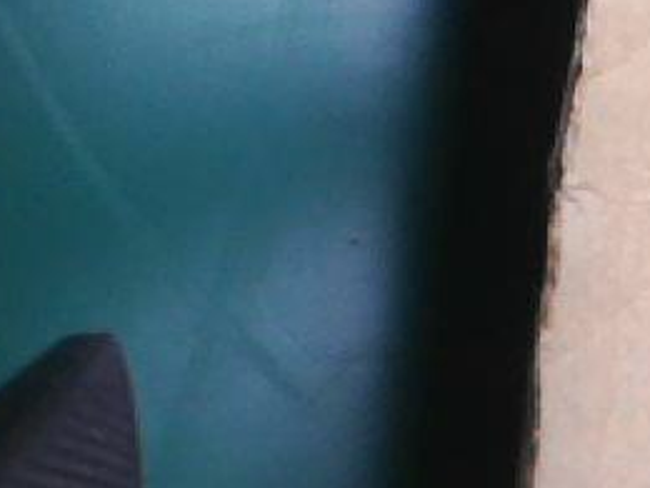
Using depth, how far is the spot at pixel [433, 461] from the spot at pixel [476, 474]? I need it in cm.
0.8 centimetres.

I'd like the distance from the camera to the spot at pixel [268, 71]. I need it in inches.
7.0 inches.

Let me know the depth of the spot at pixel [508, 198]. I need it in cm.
18.9 centimetres.

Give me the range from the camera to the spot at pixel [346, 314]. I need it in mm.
190 millimetres.

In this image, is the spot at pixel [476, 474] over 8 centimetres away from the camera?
Yes.

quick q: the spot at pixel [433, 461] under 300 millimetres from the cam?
Yes.

